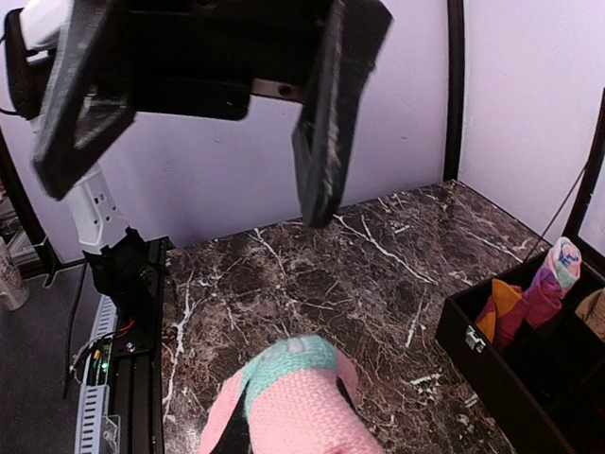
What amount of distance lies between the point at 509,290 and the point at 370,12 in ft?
1.128

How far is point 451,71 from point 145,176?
72.9 centimetres

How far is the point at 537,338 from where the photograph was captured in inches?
11.56

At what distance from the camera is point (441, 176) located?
2.638 feet

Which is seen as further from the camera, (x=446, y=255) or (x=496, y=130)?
(x=496, y=130)

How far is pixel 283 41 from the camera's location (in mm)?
117

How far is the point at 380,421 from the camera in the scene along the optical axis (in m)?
0.303

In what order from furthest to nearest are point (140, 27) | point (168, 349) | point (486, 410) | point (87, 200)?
1. point (168, 349)
2. point (87, 200)
3. point (486, 410)
4. point (140, 27)

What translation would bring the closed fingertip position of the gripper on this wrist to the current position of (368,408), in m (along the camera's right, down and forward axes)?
(0.084, 0.151, 0.227)

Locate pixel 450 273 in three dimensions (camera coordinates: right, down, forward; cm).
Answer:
(25.4, 7.4, 48.0)

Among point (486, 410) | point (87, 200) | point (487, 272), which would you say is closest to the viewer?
point (486, 410)

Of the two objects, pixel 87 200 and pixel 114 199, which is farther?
pixel 114 199

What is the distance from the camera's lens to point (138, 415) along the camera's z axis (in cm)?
32.3

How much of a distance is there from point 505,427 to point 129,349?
19.37 inches

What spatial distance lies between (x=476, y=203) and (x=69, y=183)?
74.1 centimetres

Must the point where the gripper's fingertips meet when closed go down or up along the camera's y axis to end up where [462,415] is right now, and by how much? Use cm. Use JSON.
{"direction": "down", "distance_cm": 15.8}

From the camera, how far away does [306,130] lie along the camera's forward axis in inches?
4.67

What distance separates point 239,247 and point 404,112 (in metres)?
0.475

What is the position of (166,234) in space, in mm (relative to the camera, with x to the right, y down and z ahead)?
(-277, 14, 671)

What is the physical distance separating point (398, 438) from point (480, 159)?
0.647 m

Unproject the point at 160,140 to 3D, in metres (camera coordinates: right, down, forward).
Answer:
(-0.256, -0.168, 0.573)

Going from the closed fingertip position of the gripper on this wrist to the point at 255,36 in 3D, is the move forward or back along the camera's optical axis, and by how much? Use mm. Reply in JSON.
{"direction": "forward", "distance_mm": 21}

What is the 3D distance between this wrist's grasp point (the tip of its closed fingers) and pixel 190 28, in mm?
137

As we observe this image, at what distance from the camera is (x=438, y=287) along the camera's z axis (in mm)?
461

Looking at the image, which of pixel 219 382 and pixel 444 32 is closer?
pixel 219 382

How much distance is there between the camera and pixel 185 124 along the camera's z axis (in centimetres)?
57.2

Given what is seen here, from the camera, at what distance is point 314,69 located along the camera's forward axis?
115 millimetres
